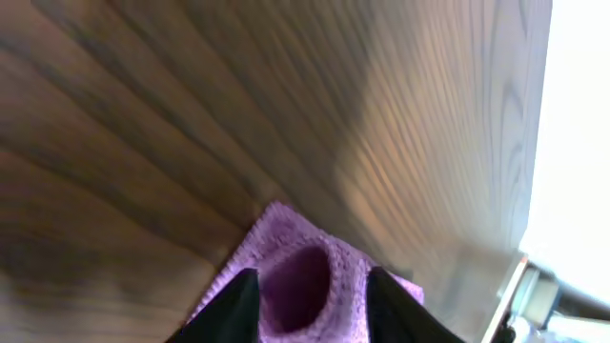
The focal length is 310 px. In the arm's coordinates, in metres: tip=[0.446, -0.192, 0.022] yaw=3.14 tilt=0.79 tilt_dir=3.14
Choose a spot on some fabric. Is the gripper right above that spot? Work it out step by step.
Fabric: pixel (312, 270)
Spot straight below the gripper: (249, 239)
Offset right in the picture ≈ 0.015 m
Offset up in the picture ≈ -0.014 m
Picture right, in the arm's axes = (cos(yaw), sin(yaw)) = (cos(3.14), sin(3.14)) = (-1.000, 0.002)
Picture up, in the arm's axes = (-sin(yaw), cos(yaw)) = (-0.002, -1.000)
Move = offset right · picture right + offset up · picture up = 0.015 · (-1.000, 0.002) + (-0.014) · (-0.002, -1.000) = (-0.015, 0.014) m
Goal = tip + move = (0.446, -0.192) + (-0.015, 0.014) = (0.431, -0.178) m
Length of the move = √((-0.015)² + 0.014²) = 0.021 m
Lined up (within 0.02 m)? 0.021 ≥ 0.02, so no
